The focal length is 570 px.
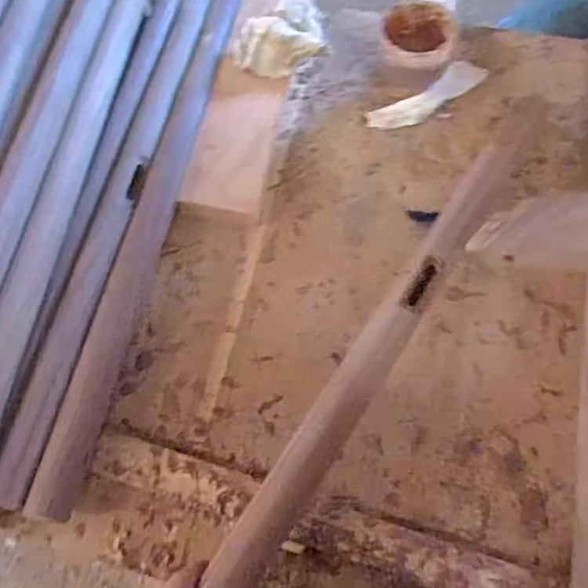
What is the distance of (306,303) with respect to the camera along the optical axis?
614 millimetres

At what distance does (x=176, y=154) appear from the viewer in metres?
0.643

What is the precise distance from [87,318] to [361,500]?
0.313 metres

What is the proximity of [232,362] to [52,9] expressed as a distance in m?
0.481

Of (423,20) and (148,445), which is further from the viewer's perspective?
(423,20)

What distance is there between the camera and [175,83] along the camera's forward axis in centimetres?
69.1

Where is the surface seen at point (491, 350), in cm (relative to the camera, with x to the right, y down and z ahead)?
(19.5, 5.5, 59.0)

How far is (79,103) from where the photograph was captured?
25.14 inches

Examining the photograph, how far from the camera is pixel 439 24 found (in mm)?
658

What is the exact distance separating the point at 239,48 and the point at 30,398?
463 mm

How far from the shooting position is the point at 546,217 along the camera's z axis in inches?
17.29

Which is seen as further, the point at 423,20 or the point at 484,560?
the point at 423,20

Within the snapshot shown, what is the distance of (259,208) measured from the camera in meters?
0.651

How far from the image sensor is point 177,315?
0.605 m

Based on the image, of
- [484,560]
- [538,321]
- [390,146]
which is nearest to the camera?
[484,560]

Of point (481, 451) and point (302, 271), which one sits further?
point (302, 271)

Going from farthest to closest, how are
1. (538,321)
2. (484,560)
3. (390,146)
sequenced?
(390,146) → (538,321) → (484,560)

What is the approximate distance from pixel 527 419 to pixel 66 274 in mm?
476

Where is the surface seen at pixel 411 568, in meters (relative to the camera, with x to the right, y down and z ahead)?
(0.098, 0.233, 0.507)

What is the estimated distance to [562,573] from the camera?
1.662 ft

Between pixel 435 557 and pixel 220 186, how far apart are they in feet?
1.368

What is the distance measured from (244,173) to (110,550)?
40.3 cm

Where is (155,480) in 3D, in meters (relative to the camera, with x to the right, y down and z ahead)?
(-0.128, 0.172, 0.526)
